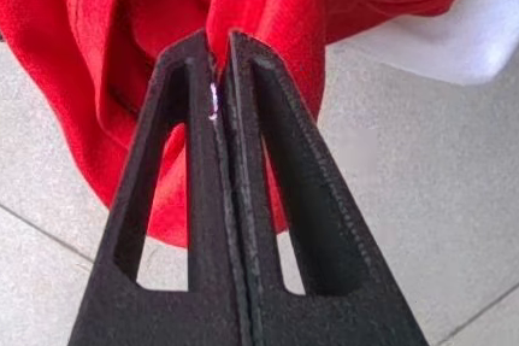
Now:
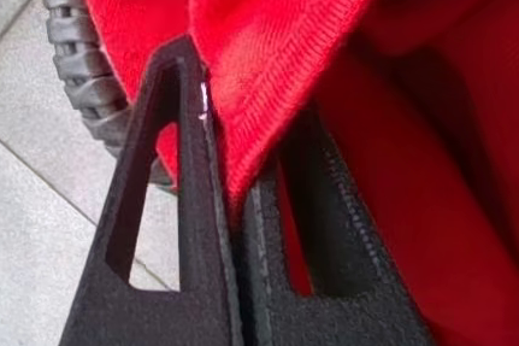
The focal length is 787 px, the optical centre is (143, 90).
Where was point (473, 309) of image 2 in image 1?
[138, 19]
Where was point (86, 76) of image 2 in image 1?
out of view
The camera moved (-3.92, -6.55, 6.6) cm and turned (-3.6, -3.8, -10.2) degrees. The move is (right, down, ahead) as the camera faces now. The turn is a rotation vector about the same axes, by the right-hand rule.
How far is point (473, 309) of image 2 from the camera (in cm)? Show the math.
In image 1: (138, 19)
Lens distortion: small
With the camera's turn undone = (138, 19) rotated by (3.6, 3.8, 10.2) degrees = (207, -26)
Parallax in y = -26 - 309 = -335 px
Pixels from centre = -26 - 90 = -116 px
Depth = (focal length * move down - pixels from centre * move ahead) / parallax = (787 * (-6.55) - (-116) * 6.6) / (-335) = (-5154.85 - (-765.6)) / (-335) = -4389.25 / (-335) = 13.1 cm
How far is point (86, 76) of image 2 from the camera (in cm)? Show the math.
In image 1: out of view, so can't triangulate
Estimated depth: about 17.6 cm
